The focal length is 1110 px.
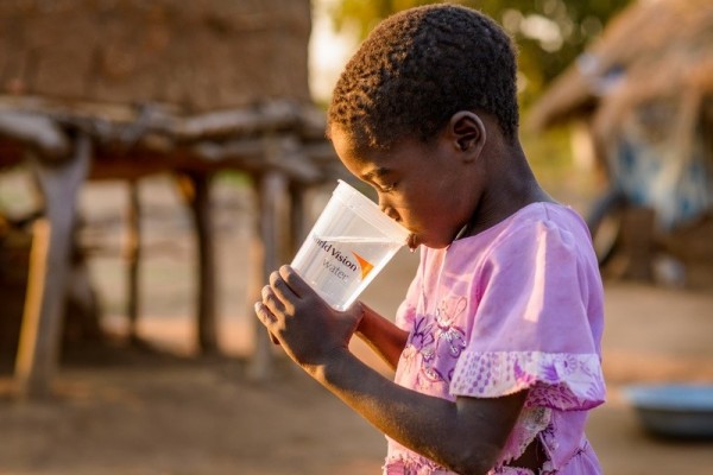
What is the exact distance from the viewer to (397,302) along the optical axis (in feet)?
46.3

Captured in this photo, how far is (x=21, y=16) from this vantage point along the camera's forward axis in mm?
6773

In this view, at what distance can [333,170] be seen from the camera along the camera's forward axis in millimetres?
9477

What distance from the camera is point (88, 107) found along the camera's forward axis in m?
7.05

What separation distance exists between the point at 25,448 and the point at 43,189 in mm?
1649

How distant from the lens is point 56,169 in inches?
269

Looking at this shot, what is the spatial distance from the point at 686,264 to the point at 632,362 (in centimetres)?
511

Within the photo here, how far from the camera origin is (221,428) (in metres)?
6.86

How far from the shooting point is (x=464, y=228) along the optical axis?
1647 millimetres

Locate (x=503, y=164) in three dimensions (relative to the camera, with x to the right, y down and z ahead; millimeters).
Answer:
(213, -106, 1610)

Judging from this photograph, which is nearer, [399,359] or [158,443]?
[399,359]

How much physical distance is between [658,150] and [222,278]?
6.65 metres

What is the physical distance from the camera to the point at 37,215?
372 inches

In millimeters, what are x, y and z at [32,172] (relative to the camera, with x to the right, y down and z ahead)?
(-2022, -404, 6926)

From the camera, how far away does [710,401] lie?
6.69 meters

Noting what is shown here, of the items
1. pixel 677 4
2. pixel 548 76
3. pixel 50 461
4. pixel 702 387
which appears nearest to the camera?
pixel 50 461

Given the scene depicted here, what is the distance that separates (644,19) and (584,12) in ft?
22.9

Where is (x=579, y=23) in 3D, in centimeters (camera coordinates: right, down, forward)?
(448, -431, 2228)

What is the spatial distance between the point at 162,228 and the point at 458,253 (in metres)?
19.4

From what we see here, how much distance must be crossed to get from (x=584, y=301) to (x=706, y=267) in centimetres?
1329

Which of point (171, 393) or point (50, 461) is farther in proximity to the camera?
point (171, 393)

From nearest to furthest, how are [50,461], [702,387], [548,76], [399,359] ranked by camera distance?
[399,359], [50,461], [702,387], [548,76]

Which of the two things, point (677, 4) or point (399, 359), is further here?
point (677, 4)
